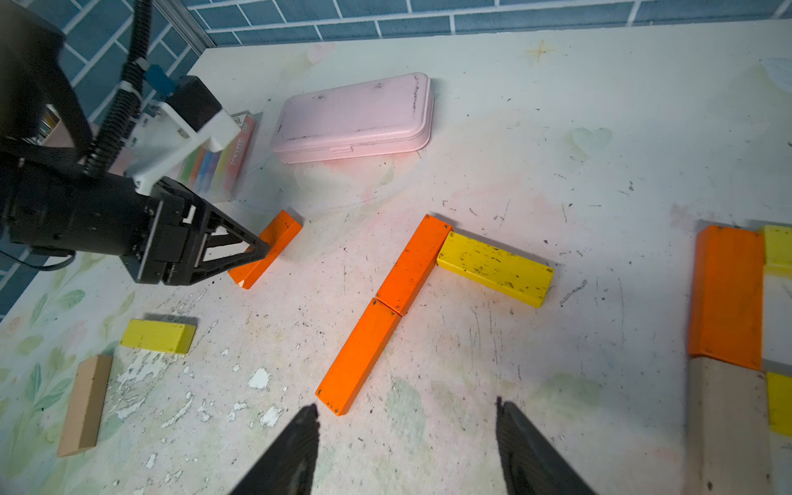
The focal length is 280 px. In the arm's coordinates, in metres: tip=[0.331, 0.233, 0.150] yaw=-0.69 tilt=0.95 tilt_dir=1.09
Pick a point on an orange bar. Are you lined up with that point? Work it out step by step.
Orange bar: at (284, 227)
Where the gripper would land if lowered straight down: (451, 410)
Offset right in the picture ~ -0.175 m
Offset up in the picture ~ 0.172 m
Picture right, in the arm's axes = (cos(yaw), sin(yaw)) = (cos(-0.69), sin(-0.69)) = (0.771, -0.637)
Picture up, in the arm's axes = (-sin(yaw), cos(yaw)) = (0.637, 0.771)
Move = offset right * picture right + offset up * picture up = -0.175 * (0.771, -0.637) + 0.172 * (0.637, 0.771) = (-0.025, 0.244) m
Target = tip + move = (0.331, 0.233) + (-0.025, 0.244) = (0.306, 0.477) m
Length of the move = sqrt((-0.025)**2 + 0.244**2) = 0.245 m
Lined up (within 0.02 m)? 0.245 >= 0.02, so no
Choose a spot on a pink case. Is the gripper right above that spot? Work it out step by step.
Pink case: at (364, 119)
Where the gripper would land if lowered straight down: (451, 410)
Offset right in the picture ~ -0.072 m
Offset up in the picture ~ 0.275 m
Picture right, in the arm's axes = (cos(yaw), sin(yaw)) = (cos(-0.69), sin(-0.69)) = (0.771, -0.637)
Picture up, in the arm's axes = (-sin(yaw), cos(yaw)) = (0.637, 0.771)
Move = offset right * picture right + offset up * picture up = -0.072 * (0.771, -0.637) + 0.275 * (0.637, 0.771) = (0.120, 0.258) m
Target = tip + move = (0.331, 0.233) + (0.120, 0.258) = (0.451, 0.491) m
Length of the move = sqrt(0.120**2 + 0.258**2) = 0.285 m
Lined up (within 0.02 m)? 0.285 >= 0.02, so no
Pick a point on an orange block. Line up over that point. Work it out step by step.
Orange block: at (339, 387)
Where the gripper would land if lowered straight down: (451, 410)
Offset right in the picture ~ -0.088 m
Offset up in the picture ~ 0.016 m
Picture right, in the arm's axes = (cos(yaw), sin(yaw)) = (cos(-0.69), sin(-0.69)) = (0.771, -0.637)
Picture up, in the arm's axes = (-sin(yaw), cos(yaw)) = (0.637, 0.771)
Move = offset right * picture right + offset up * picture up = -0.088 * (0.771, -0.637) + 0.016 * (0.637, 0.771) = (-0.058, 0.068) m
Target = tip + move = (0.331, 0.233) + (-0.058, 0.068) = (0.273, 0.301) m
Length of the move = sqrt((-0.058)**2 + 0.068**2) = 0.089 m
Already lined up (within 0.02 m)? 0.089 >= 0.02, so no
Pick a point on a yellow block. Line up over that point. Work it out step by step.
Yellow block: at (510, 274)
Where the gripper would land if lowered straight down: (451, 410)
Offset right in the picture ~ 0.057 m
Offset up in the picture ~ 0.093 m
Picture right, in the arm's axes = (cos(yaw), sin(yaw)) = (cos(-0.69), sin(-0.69)) = (0.771, -0.637)
Picture up, in the arm's axes = (-sin(yaw), cos(yaw)) = (0.637, 0.771)
Move = offset right * picture right + offset up * picture up = 0.057 * (0.771, -0.637) + 0.093 * (0.637, 0.771) = (0.103, 0.035) m
Target = tip + move = (0.331, 0.233) + (0.103, 0.035) = (0.434, 0.268) m
Length of the move = sqrt(0.103**2 + 0.035**2) = 0.109 m
Already lined up (within 0.02 m)? 0.109 >= 0.02, so no
